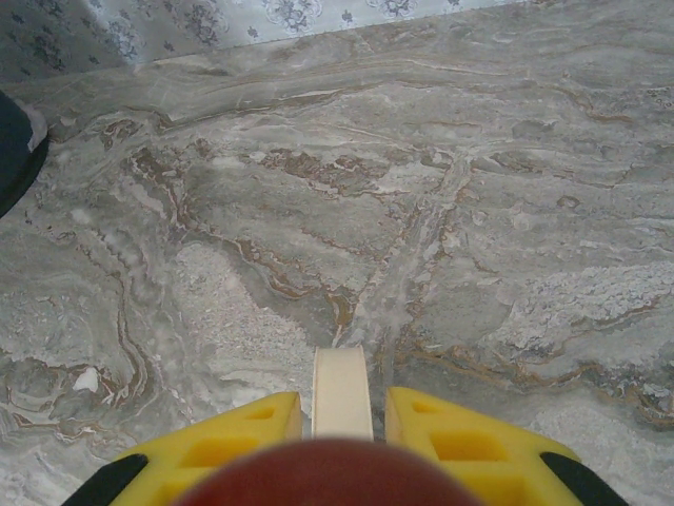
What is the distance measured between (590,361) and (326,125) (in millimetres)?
288

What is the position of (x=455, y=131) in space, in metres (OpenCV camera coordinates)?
(0.101, -0.105, 0.353)

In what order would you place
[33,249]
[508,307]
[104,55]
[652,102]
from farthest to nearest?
[104,55], [33,249], [652,102], [508,307]

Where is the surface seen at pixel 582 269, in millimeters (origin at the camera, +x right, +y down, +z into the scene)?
(159, 10, 265)

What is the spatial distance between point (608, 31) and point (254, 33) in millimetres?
373

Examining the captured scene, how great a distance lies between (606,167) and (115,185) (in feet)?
1.452

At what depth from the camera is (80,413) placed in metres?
0.292

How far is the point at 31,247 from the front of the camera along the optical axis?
1.305ft

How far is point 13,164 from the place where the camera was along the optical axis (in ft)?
1.441

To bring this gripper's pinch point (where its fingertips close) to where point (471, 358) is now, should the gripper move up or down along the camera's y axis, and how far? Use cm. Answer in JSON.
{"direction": "down", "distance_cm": 2.9}

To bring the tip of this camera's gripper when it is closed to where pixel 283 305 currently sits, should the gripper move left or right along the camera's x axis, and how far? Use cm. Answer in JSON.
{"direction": "left", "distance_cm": 4.1}

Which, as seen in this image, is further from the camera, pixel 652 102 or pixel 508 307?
pixel 652 102

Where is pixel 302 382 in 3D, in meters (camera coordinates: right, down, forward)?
(-0.023, 0.084, 0.268)

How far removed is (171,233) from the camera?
36.5cm

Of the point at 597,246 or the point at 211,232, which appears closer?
the point at 597,246

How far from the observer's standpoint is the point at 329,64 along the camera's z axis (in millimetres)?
445

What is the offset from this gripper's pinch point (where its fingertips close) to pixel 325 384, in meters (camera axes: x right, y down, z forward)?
(-0.006, 0.017, 0.073)

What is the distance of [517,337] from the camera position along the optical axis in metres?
0.252

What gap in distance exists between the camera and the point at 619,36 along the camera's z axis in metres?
0.369

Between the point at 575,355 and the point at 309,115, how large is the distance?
30.9 cm

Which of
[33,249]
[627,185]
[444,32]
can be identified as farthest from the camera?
[444,32]

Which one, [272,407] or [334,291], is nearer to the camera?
[272,407]

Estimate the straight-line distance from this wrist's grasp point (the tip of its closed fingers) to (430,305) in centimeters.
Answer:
19.2

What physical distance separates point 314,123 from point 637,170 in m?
0.270

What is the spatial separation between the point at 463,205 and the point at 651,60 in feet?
0.704

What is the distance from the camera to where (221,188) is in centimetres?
38.0

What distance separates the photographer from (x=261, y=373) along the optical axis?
0.277m
